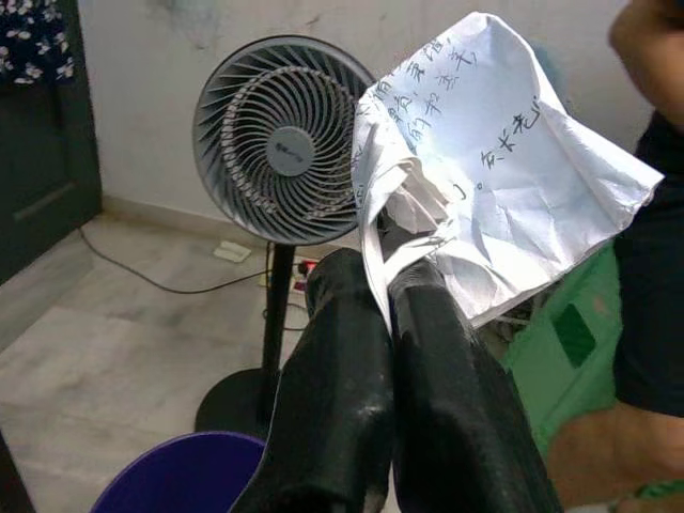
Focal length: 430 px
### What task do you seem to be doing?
Holding or moving a crumpled sheet with writing

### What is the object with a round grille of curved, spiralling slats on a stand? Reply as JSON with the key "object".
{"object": "pedestal fan"}

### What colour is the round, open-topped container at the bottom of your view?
Purple-blue

### Which object has the greater depth, the surface at (x=306, y=165) or the crumpled paper at (x=486, y=182)?
surface at (x=306, y=165)

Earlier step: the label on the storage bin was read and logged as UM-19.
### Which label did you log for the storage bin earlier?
The storage bin's label was logged as UM-19.

